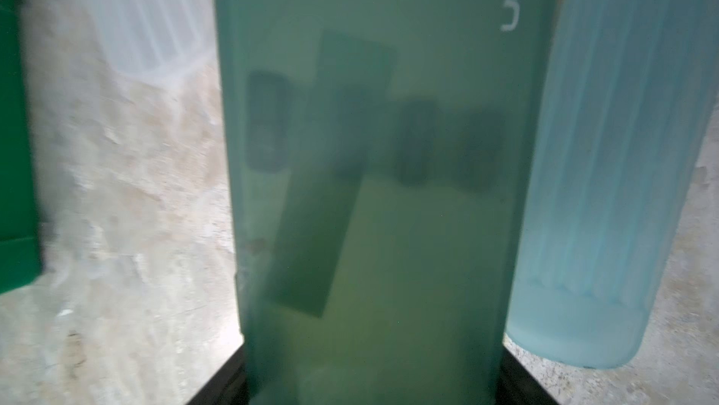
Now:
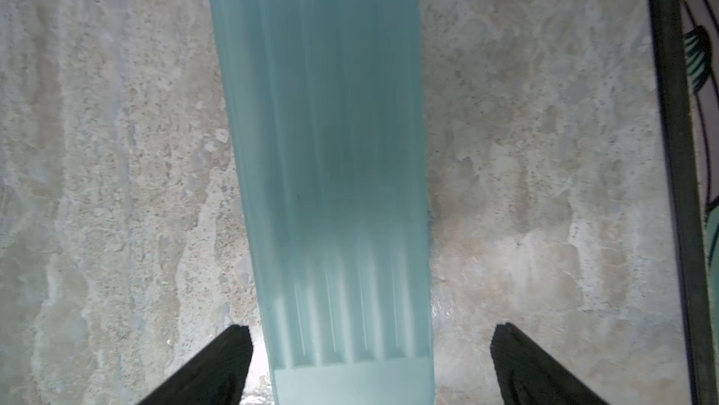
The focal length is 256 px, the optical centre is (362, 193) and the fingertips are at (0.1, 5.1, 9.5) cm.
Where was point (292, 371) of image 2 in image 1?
[527, 284]
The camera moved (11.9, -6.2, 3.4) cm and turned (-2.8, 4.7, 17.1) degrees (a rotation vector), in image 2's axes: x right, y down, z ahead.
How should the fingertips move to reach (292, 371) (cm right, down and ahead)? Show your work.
Same point in image 1: (527, 284)
Lens distortion: small
Without the rotation = (527, 284) rotated by (2.8, -4.7, -17.1) degrees = (513, 220)
Parallax in x = 513 − 292 = 221 px
Pixels from centre = 513 − 362 = 151 px
Depth = (focal length × move right − pixels from centre × move ahead) ÷ parallax = (256 × 11.9 − 151 × 3.4) ÷ 221 = (3046.4 − 513.4) ÷ 221 = 2533 ÷ 221 = 11.5 cm
Right of the camera ≈ -3.2 cm
Down from the camera ≈ 7.5 cm
Offset = (right, down, depth) − fingertips = (-3.2, 7.5, 11.5) − (0.1, 5.1, 9.5) = (-3.3, 2.4, 2.0) cm
Between the fingers? no
